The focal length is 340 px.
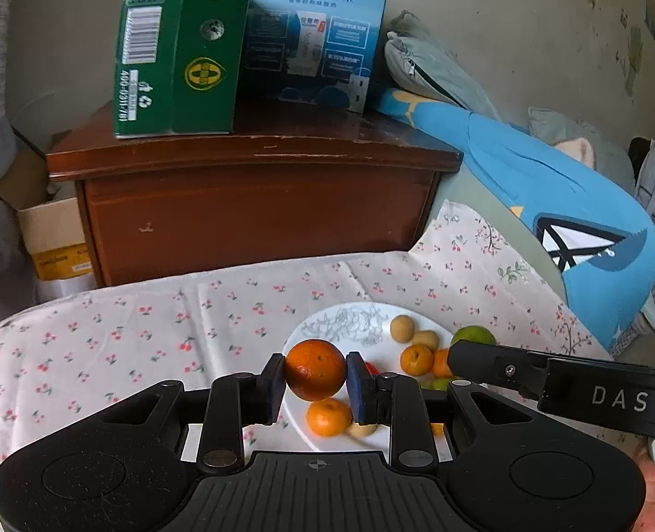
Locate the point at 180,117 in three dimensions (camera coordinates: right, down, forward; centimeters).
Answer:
(-12.9, -13.3, 25.6)

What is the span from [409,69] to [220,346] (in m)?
0.463

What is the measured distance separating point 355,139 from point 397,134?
0.104 meters

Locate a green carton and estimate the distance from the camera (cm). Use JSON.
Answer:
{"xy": [170, 52], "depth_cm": 21.8}

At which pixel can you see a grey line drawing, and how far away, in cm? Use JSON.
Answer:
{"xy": [350, 323], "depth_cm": 34.2}

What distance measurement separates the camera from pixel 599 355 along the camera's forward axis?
264mm

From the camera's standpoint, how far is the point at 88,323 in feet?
0.912

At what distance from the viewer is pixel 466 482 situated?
50mm

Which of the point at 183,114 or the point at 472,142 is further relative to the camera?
the point at 472,142

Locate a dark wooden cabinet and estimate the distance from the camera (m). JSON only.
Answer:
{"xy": [256, 213], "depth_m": 0.361}

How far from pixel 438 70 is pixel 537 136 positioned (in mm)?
596

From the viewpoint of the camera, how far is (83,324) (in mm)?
274

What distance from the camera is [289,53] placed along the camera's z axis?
1.549 feet

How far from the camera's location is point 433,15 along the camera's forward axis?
648mm

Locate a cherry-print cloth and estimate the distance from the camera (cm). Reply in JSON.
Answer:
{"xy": [139, 329], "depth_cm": 29.1}

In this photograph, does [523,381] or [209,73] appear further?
[209,73]

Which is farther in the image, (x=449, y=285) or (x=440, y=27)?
(x=440, y=27)

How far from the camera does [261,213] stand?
364 mm

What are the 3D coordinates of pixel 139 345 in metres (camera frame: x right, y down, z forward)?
(-0.179, 0.075, 0.276)

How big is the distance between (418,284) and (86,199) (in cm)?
41.5

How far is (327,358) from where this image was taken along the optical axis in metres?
0.137

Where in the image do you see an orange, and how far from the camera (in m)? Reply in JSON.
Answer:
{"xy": [315, 368], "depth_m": 0.134}

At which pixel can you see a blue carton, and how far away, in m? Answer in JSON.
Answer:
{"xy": [314, 38], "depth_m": 0.456}
